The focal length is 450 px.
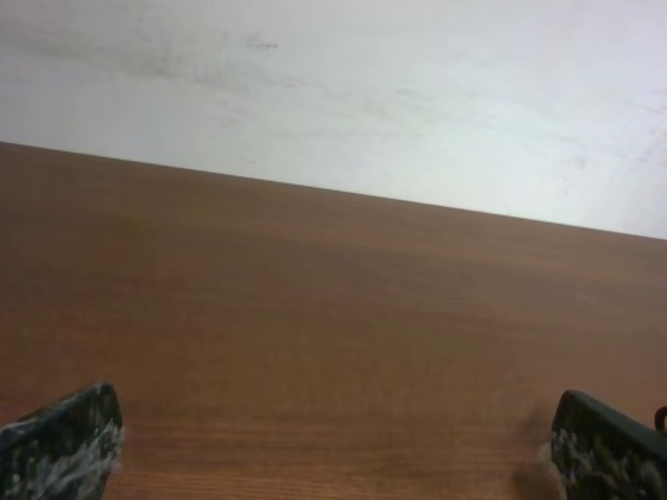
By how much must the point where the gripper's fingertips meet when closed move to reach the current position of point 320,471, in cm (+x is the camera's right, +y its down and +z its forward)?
(-0.9, 9.8, 17.2)

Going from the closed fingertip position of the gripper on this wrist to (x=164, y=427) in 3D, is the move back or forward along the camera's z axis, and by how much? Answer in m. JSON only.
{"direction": "forward", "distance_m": 0.181}

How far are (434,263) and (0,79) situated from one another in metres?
0.56

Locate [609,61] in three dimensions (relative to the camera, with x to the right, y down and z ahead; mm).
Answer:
(347, -237, 554)

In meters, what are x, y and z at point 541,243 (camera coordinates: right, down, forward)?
(0.279, -0.008, 0.597)

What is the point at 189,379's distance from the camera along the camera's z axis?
0.31 m

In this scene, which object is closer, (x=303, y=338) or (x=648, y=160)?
(x=303, y=338)

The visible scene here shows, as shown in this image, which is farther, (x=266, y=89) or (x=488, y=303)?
(x=266, y=89)

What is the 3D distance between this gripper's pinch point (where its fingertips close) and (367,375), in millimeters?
255

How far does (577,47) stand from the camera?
1.786 ft

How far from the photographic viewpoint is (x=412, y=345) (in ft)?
1.25

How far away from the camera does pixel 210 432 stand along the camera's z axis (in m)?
0.28

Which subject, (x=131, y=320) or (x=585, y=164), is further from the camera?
(x=585, y=164)

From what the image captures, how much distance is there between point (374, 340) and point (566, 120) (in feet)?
1.41

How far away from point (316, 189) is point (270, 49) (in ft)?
0.61

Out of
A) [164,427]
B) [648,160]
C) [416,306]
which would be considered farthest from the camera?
[648,160]

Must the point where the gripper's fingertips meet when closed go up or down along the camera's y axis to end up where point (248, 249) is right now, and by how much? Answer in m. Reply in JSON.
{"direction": "up", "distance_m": 0.035}

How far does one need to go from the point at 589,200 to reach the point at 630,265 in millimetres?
116

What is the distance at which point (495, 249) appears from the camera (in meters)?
0.56

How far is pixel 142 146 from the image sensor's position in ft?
1.94

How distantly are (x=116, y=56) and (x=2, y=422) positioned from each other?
0.43 meters

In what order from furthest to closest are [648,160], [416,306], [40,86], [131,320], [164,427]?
[648,160] → [40,86] → [416,306] → [131,320] → [164,427]

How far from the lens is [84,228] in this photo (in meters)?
0.45

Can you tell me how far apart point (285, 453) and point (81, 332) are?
0.576 feet

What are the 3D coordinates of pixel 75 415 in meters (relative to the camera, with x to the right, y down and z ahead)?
(-0.045, 0.029, 0.080)

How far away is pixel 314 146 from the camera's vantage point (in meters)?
0.60

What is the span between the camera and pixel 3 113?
56.6 cm
